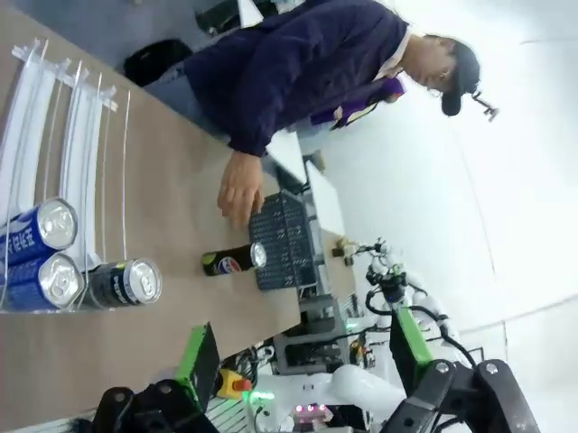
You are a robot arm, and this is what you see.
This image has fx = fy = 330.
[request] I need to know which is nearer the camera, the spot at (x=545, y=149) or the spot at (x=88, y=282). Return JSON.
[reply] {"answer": "spot at (x=88, y=282)"}
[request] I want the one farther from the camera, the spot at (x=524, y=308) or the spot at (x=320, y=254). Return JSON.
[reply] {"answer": "spot at (x=524, y=308)"}
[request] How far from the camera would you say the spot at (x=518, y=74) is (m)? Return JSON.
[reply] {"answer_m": 3.77}
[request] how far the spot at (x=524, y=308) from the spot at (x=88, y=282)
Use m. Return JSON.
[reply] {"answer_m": 4.67}
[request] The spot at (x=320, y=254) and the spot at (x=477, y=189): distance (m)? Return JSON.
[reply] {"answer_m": 2.82}
